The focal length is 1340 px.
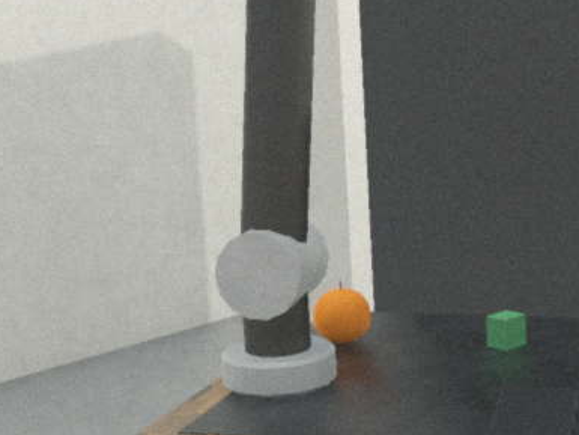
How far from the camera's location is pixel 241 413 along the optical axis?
4.276 feet

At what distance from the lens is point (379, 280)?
1.913m

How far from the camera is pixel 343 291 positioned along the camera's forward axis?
1.512 metres

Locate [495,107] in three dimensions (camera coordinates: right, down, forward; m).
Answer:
(0.279, -0.149, 1.801)

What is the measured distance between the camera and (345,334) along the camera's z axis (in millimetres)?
1499

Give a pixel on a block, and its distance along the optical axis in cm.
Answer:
(506, 330), 143.9 cm

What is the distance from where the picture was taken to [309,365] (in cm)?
134.3

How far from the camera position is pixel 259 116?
4.315 feet

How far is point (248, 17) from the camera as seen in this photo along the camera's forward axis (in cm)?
131.2

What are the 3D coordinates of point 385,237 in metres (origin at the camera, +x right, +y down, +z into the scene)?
(0.136, 0.028, 1.897)

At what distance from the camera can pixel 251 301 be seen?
1338mm
